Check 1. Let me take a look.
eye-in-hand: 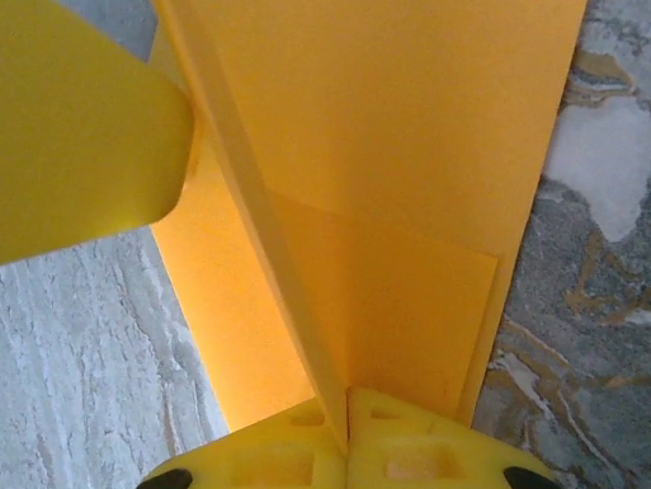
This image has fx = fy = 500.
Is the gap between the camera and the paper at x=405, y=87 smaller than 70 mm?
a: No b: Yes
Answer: a
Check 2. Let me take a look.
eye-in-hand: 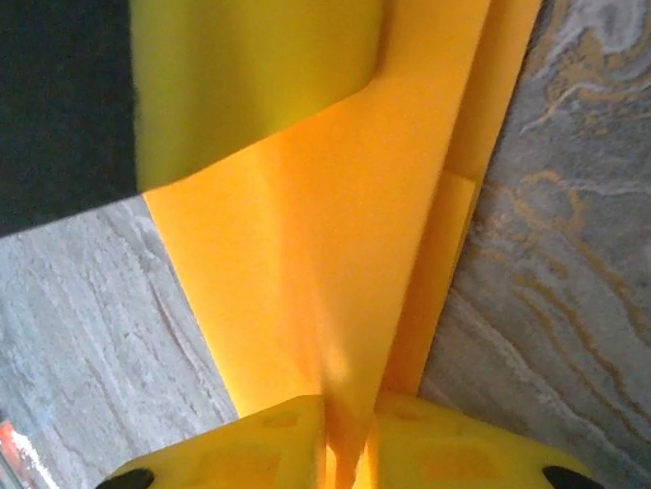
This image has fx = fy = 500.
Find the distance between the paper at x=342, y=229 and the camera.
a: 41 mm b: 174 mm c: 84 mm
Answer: c
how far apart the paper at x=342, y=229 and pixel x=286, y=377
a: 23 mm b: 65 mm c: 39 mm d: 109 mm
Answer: c
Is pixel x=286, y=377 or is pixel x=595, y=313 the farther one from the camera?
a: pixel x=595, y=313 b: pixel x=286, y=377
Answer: b
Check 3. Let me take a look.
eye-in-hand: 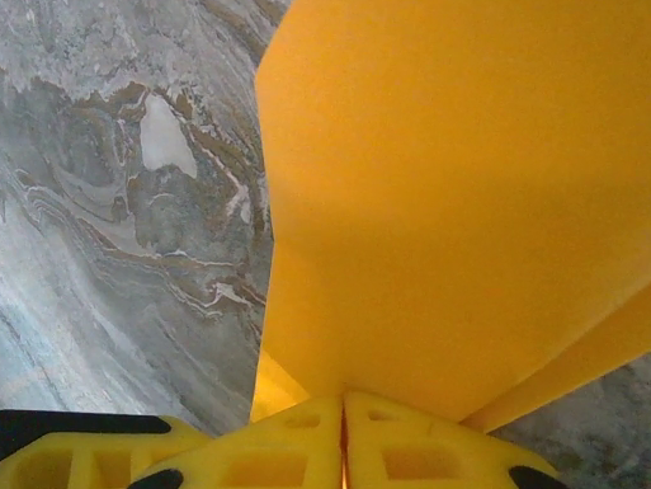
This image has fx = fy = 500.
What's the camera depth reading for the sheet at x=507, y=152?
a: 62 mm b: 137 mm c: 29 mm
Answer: a
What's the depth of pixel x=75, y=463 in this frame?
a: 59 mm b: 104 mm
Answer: b
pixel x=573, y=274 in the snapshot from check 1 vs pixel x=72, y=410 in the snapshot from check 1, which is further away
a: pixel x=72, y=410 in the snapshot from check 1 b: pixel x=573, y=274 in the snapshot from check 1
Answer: a
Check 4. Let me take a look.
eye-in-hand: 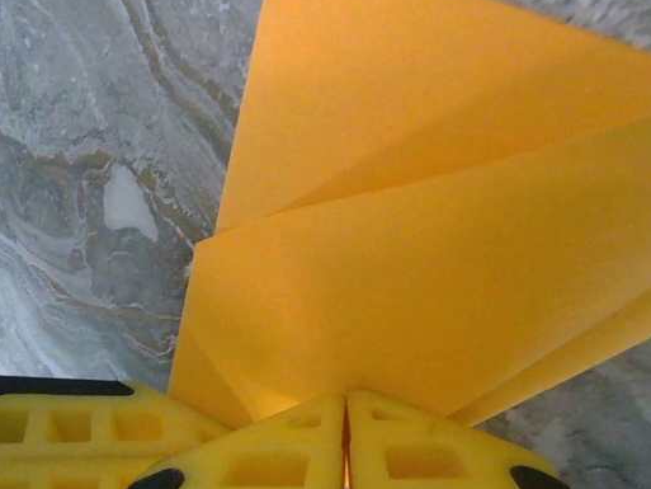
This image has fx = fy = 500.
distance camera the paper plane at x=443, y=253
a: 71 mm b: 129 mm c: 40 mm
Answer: a
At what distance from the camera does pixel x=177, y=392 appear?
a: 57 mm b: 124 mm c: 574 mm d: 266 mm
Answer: b
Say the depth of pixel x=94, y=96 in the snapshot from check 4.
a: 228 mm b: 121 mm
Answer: b
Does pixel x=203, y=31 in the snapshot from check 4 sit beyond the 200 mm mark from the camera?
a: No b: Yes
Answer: a
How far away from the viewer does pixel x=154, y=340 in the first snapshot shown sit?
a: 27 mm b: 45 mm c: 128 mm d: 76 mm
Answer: c
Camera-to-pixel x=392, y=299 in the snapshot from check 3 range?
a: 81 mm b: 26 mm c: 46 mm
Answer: a
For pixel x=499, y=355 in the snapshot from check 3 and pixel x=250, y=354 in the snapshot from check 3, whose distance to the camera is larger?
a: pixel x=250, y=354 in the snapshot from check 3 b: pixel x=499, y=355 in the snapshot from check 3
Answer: a
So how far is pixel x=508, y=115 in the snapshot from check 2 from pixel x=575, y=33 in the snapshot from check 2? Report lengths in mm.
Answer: 13 mm.
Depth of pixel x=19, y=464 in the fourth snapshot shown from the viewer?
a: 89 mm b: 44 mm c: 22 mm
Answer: a
